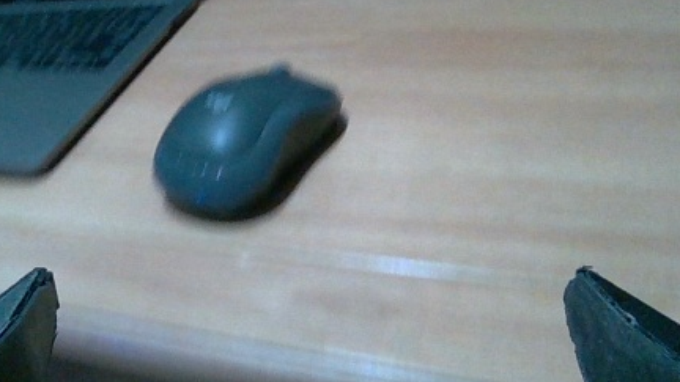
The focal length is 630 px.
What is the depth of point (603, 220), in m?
0.226
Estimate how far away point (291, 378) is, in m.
0.195
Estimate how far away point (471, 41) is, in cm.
35.5
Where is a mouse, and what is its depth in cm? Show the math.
Position in the image: (241, 140)
Endpoints: (199, 92), (284, 178)
Span in pixels = sqrt((284 - 199)^2 + (178 - 92)^2) = 121 px
Real span ≈ 5.2 cm
Depth = focal length * real span / span in pixels = 630 * 5.2 / 121 = 27.1 cm
